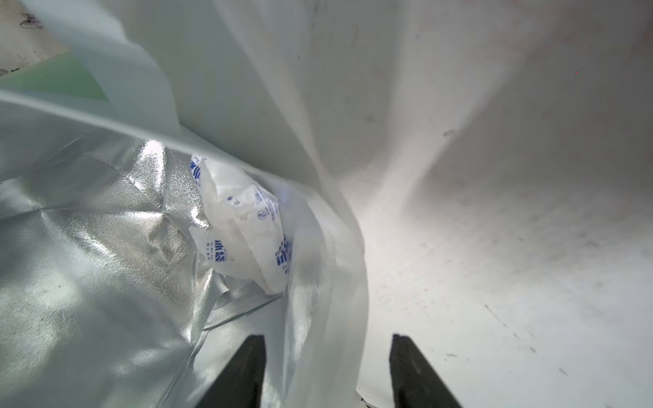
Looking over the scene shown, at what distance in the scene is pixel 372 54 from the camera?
0.09m

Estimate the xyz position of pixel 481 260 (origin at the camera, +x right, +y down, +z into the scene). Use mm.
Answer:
(62, 21, 111)

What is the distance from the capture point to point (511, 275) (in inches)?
4.15

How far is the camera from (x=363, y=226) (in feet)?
0.51

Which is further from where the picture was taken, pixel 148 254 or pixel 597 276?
pixel 148 254

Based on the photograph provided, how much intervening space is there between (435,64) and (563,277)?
0.253 ft

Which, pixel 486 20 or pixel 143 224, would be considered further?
pixel 143 224

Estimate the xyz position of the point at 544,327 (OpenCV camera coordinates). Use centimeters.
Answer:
(8.6, 4.5, 11.1)

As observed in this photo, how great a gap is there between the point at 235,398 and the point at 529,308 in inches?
4.37

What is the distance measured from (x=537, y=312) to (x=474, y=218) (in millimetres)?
45

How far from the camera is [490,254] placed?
0.11 metres

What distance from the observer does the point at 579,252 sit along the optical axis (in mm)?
83

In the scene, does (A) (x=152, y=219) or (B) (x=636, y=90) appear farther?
(A) (x=152, y=219)

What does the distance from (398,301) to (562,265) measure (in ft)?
0.36

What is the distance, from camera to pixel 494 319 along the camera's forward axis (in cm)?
12.8

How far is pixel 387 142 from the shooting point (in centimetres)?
10.5

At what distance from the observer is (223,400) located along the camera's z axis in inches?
2.83

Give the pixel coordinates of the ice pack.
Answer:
(242, 227)
